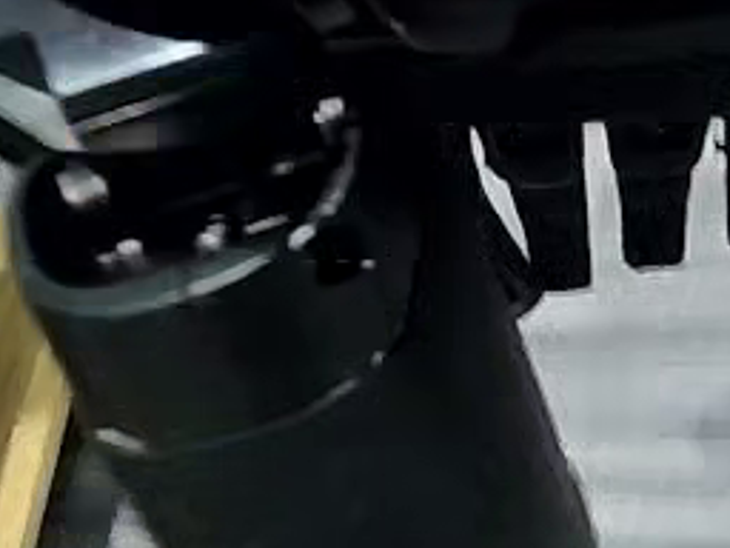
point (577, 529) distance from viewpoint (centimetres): 8
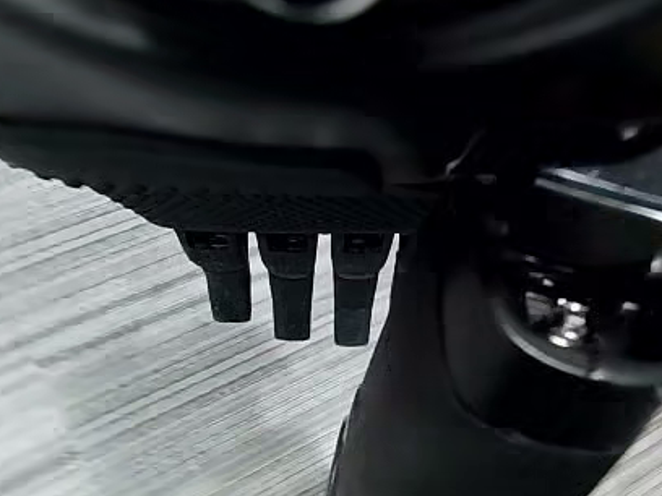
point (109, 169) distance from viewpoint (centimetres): 6
